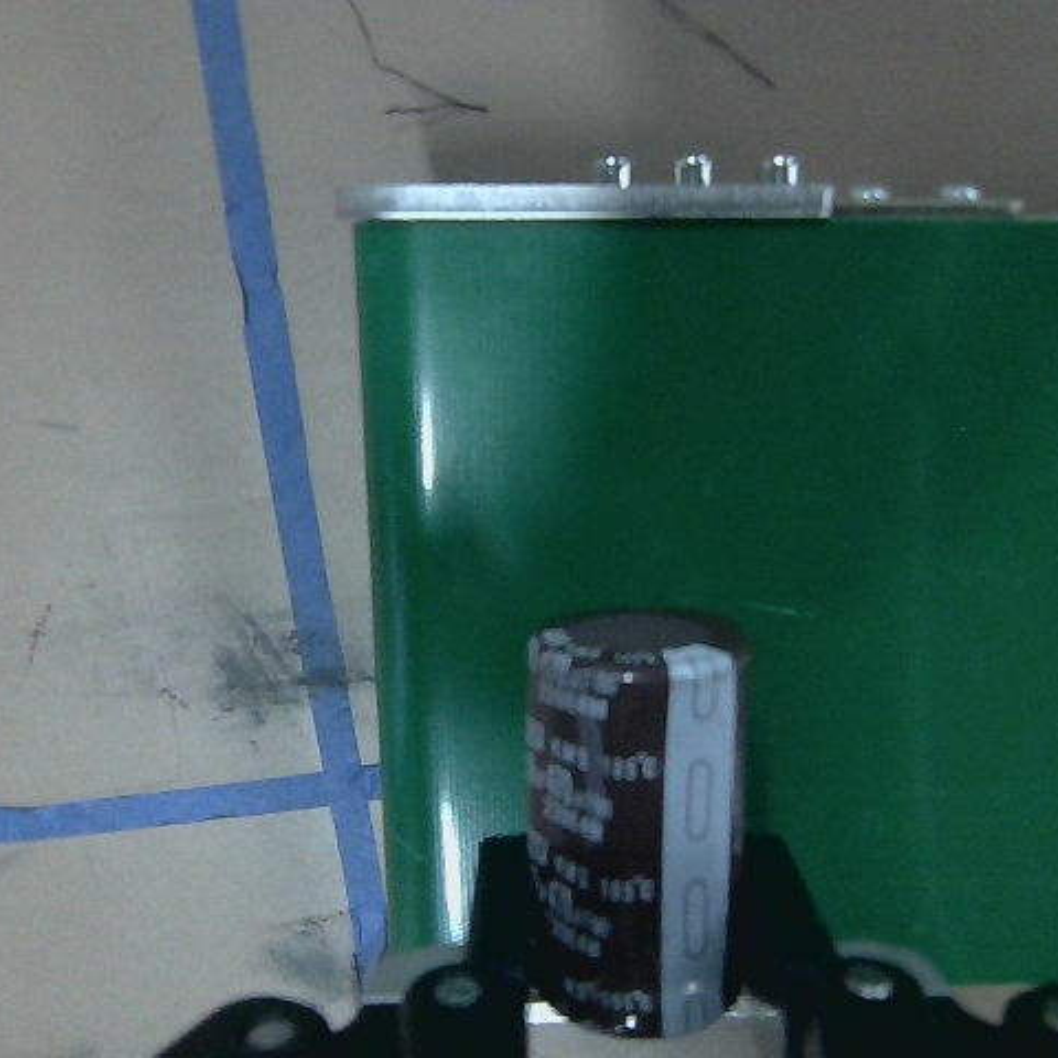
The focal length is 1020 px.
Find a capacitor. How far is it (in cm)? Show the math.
Position in the image: (635, 726)
Edges: (531, 819), (742, 826)
Size in the image = sqrt((742 - 531)^2 + (826 - 819)^2) = 211 px
Real size ≈ 2.9 cm
Depth = focal length * real size / size in the image = 1020 * 2.9 / 211 = 14.0 cm
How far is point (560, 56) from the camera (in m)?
0.227
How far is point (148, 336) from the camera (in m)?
0.241
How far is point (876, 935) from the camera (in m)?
0.200
